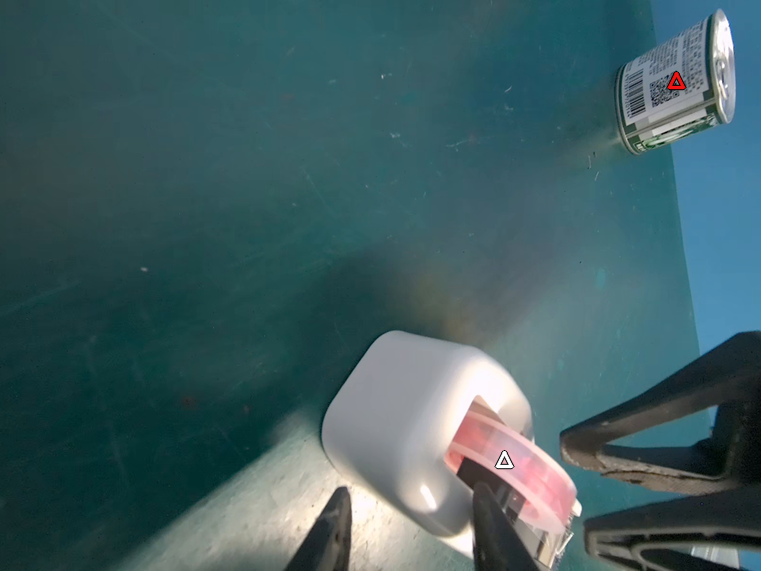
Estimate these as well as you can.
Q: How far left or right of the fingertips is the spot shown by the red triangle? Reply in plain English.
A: Close to 19.1 cm right.
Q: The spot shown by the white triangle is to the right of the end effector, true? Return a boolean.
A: true
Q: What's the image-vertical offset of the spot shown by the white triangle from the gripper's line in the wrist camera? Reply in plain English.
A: Roughly 0.3 cm up.
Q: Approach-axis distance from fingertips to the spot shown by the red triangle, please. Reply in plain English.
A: 20.9 cm more.
